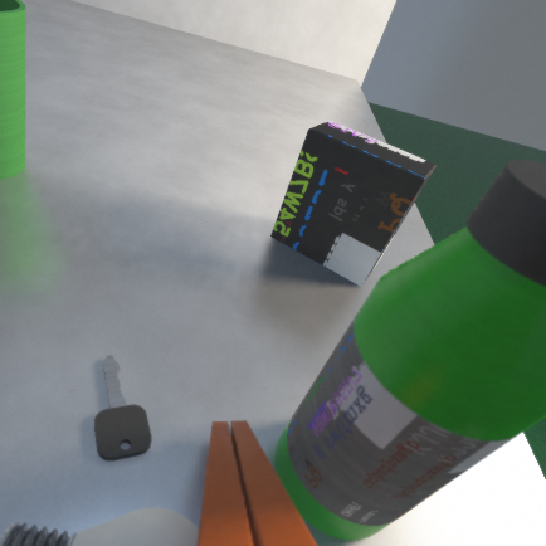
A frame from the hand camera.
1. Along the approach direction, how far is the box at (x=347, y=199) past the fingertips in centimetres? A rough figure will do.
8
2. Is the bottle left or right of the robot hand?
right
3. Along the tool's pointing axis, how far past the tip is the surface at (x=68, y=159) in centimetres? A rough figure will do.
15
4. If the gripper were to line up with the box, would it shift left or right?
right
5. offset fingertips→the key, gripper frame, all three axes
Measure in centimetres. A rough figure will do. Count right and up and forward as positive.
-4, 0, 0
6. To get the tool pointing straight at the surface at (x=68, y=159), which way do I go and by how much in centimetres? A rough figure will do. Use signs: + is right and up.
-11, 15
